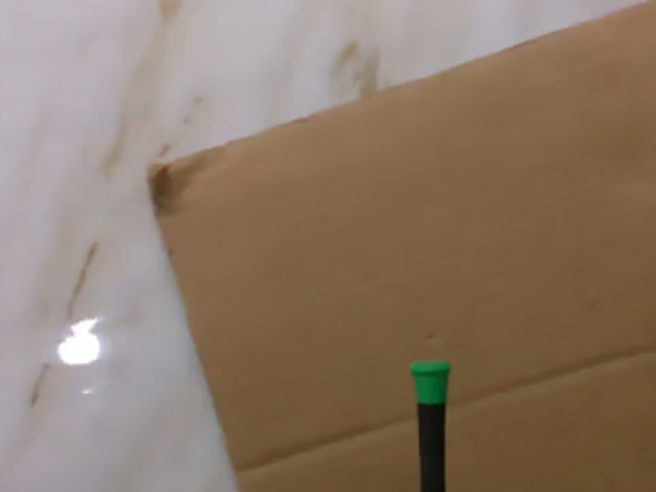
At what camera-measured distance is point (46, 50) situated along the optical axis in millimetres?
437

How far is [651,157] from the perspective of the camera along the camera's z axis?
0.361 meters

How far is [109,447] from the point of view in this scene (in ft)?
1.380

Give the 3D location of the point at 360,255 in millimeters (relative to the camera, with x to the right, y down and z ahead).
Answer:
(14, 4, 390)

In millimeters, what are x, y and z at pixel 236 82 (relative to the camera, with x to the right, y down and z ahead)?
(-40, -73, 413)

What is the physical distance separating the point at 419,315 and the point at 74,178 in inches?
6.77

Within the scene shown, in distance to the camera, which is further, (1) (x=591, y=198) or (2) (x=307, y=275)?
(2) (x=307, y=275)

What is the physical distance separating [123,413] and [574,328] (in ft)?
0.677

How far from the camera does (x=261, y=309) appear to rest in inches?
15.76

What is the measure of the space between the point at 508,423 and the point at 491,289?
0.058m

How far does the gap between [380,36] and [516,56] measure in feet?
0.202

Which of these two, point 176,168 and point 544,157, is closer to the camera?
point 544,157

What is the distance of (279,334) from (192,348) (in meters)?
0.042

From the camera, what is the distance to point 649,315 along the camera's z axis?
358 millimetres

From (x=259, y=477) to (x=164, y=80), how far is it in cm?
18.3

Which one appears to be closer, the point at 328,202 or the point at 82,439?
the point at 328,202

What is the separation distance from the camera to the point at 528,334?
14.58 inches

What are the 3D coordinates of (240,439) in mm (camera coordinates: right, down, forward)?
(-39, 86, 401)

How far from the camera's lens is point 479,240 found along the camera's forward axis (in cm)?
37.7

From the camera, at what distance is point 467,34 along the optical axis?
38.8cm

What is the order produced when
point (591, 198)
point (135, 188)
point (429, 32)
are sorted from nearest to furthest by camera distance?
1. point (591, 198)
2. point (429, 32)
3. point (135, 188)

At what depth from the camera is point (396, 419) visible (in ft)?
1.257

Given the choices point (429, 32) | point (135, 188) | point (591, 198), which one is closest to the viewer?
point (591, 198)
